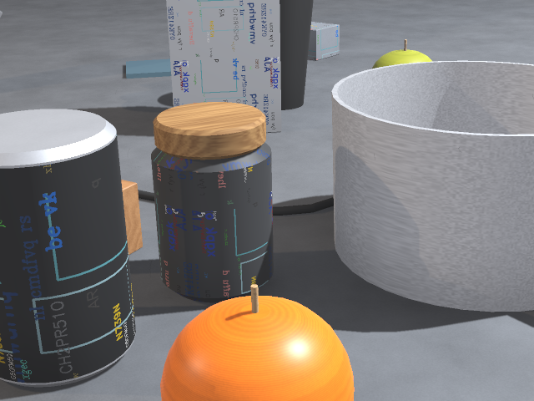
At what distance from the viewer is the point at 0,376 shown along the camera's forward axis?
1.130 ft

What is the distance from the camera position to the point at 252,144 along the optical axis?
38.7cm

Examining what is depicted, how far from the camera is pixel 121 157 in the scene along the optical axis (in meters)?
0.643

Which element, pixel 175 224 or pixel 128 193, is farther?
pixel 128 193

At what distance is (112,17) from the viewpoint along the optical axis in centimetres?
135.6

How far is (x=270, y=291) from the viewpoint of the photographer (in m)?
0.423

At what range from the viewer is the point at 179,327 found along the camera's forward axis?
0.390m

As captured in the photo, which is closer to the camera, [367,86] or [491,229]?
[491,229]

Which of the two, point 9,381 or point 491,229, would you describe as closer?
point 9,381

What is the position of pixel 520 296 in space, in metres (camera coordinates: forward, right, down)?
(0.395, 0.129, 0.049)

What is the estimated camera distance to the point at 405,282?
0.411 m

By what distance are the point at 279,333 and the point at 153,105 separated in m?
0.564

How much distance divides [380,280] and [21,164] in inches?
8.13

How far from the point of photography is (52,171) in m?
0.308

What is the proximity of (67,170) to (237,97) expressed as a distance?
384 millimetres

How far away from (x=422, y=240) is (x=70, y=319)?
17.8 cm

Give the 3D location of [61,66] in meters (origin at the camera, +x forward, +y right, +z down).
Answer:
(0.986, -0.262, -0.171)
